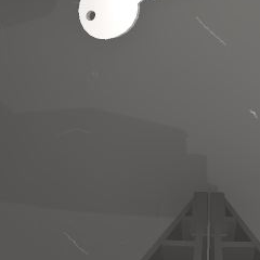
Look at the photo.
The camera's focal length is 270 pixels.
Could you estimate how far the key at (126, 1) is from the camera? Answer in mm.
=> I'd say 92 mm.
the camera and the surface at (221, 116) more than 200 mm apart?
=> no
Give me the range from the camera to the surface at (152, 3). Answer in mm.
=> I'd say 93 mm.
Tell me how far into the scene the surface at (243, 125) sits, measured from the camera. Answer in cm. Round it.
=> Its depth is about 10 cm.
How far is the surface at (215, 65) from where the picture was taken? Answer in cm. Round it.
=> I'd say 9 cm.
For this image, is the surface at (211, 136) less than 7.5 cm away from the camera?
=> no
